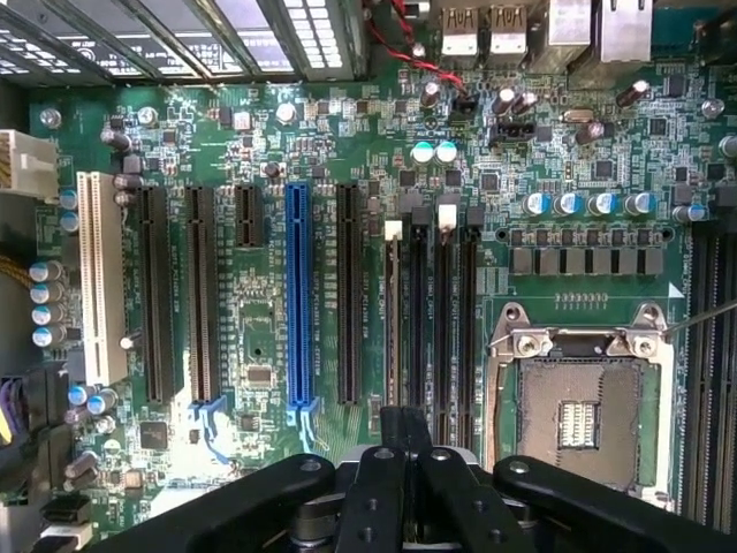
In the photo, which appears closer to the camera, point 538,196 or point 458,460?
point 458,460

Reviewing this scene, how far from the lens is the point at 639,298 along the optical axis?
185mm

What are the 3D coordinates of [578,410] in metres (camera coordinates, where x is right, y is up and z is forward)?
(0.088, -0.054, 0.188)

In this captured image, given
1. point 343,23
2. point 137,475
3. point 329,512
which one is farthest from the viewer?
point 137,475

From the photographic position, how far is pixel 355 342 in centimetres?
18.8

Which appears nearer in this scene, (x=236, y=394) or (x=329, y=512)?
(x=329, y=512)

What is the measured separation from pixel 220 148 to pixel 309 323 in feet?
0.27

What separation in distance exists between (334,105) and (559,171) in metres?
0.10

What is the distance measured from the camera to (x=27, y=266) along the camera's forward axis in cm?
19.0

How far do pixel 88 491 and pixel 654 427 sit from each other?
24.8 cm

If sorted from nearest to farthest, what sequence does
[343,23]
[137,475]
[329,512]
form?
1. [329,512]
2. [343,23]
3. [137,475]

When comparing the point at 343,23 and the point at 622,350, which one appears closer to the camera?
the point at 343,23

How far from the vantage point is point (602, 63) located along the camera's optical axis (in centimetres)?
15.5

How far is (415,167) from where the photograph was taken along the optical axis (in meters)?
0.19

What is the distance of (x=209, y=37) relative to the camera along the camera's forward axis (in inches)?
5.87

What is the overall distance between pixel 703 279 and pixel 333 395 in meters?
0.16

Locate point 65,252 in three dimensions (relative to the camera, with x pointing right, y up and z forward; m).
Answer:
(-0.128, 0.012, 0.190)

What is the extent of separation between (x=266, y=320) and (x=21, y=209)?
11.4 cm

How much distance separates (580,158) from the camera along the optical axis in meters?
0.18

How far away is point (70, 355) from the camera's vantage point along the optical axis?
191mm

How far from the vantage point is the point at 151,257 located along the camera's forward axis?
185mm

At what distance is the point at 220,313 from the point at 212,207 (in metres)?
0.04

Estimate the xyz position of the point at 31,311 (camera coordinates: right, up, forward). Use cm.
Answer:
(-14.6, -1.3, 19.4)
